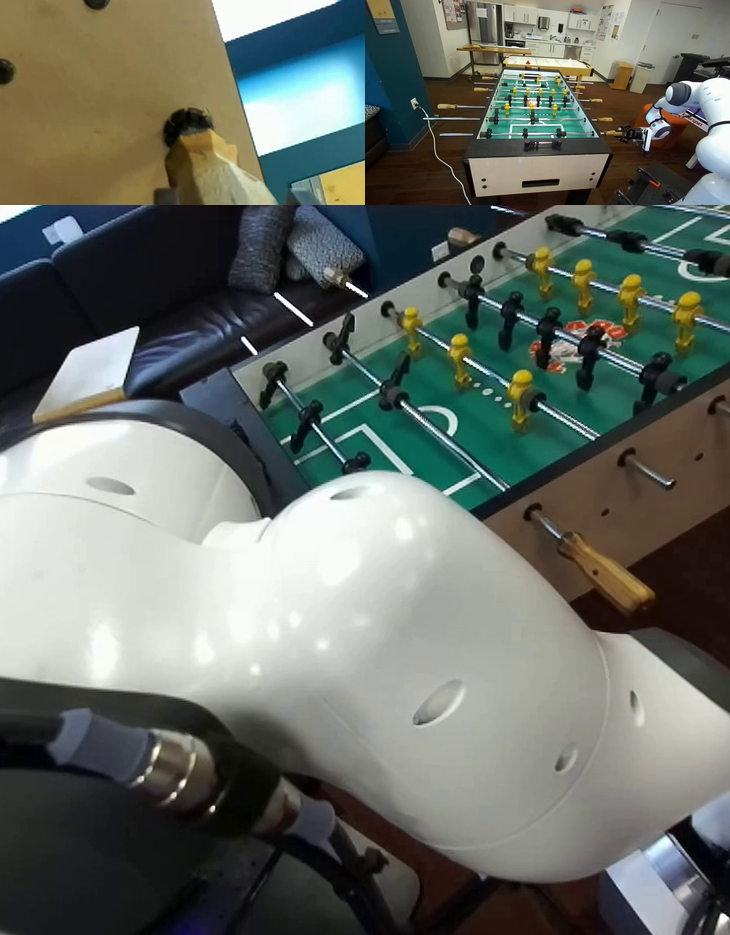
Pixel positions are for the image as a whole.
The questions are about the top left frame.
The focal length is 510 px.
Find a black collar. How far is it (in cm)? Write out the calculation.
Pixel: (180, 124)
Opposite edges: (162, 133), (209, 114)
Apparent size = √((209 − 162)² + (133 − 114)²) = 51 px
Physical size ≈ 2.9 cm
Distance from the camera = focal length × physical size / apparent size = 510 × 2.9 / 51 = 29.0 cm
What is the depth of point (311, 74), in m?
3.139
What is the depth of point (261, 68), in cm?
366.0
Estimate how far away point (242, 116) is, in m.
0.294
